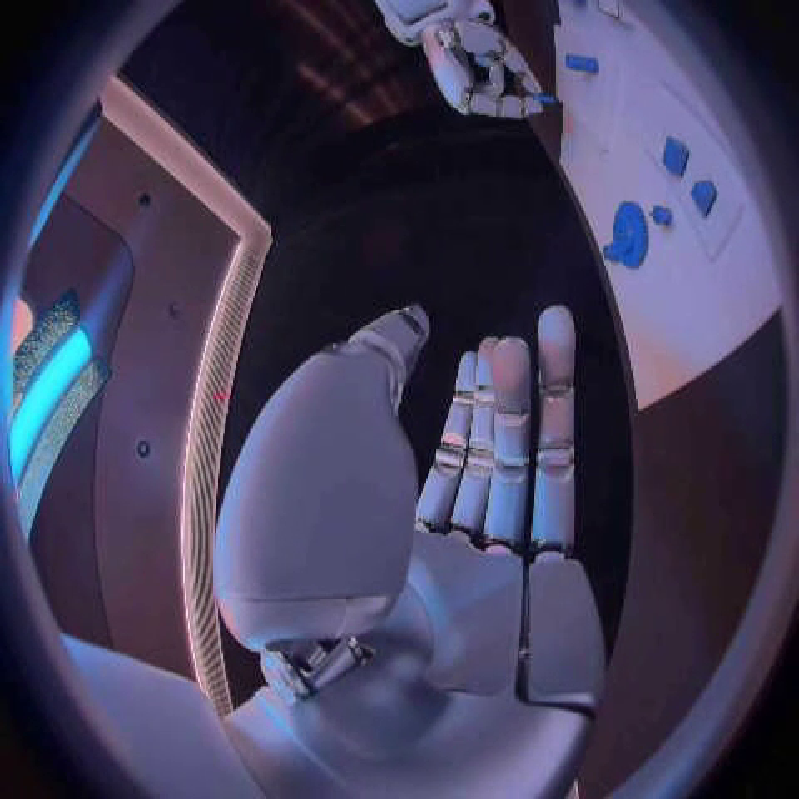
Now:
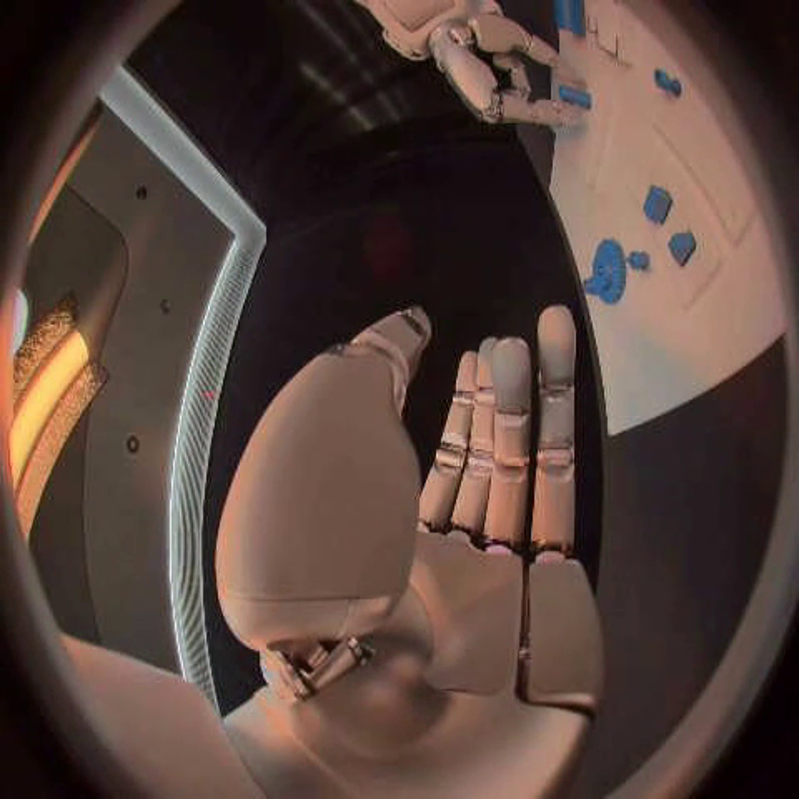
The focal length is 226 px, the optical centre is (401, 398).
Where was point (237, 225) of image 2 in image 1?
[240, 226]
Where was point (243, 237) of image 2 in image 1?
[248, 237]
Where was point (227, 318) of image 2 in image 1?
[234, 319]
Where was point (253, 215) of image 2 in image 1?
[257, 215]
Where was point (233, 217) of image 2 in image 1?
[237, 218]
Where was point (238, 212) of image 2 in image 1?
[242, 213]
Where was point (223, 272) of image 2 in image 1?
[230, 273]
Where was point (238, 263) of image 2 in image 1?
[244, 264]
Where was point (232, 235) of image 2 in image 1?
[236, 236]
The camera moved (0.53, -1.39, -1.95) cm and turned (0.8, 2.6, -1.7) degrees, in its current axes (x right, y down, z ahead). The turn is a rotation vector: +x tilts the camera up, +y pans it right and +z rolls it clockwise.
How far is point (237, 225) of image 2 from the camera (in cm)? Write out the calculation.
Same point in image 1: (240, 226)
Lens distortion: too large to triangulate
Depth ~ 123.5 cm
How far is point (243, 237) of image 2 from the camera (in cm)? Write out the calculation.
Same point in image 1: (248, 237)
Lens distortion: too large to triangulate
Depth ~ 131.8 cm
